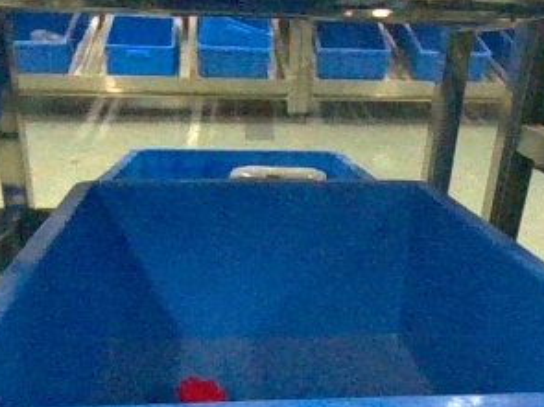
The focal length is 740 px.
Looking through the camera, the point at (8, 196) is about 114.0 centimetres away.
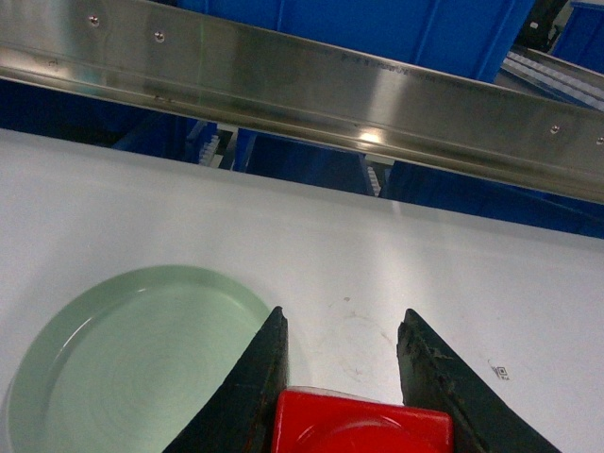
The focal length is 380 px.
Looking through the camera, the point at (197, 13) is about 32.5 centimetres away.
